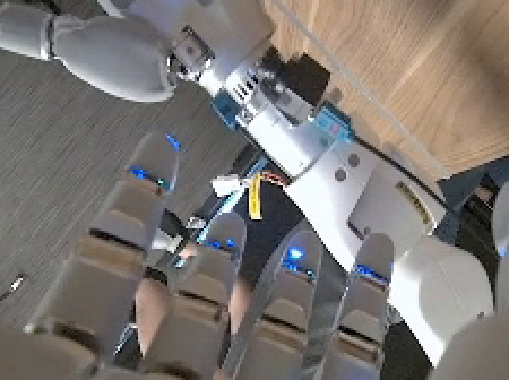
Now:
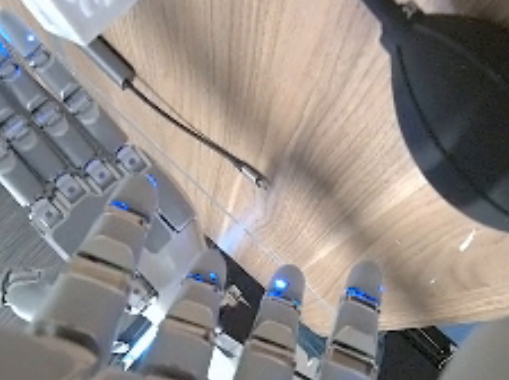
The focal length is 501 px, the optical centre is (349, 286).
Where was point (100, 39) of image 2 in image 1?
out of view
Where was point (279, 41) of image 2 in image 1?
out of view
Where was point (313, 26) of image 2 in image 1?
out of view
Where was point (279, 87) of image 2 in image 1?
out of view
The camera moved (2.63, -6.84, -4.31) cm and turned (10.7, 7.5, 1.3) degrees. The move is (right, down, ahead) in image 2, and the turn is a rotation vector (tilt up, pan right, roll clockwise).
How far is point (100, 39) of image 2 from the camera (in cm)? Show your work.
Same point in image 1: out of view, so can't triangulate
Depth ≈ 45.1 cm
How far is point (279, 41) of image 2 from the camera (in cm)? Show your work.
Same point in image 1: out of view, so can't triangulate
Depth ≈ 27.4 cm
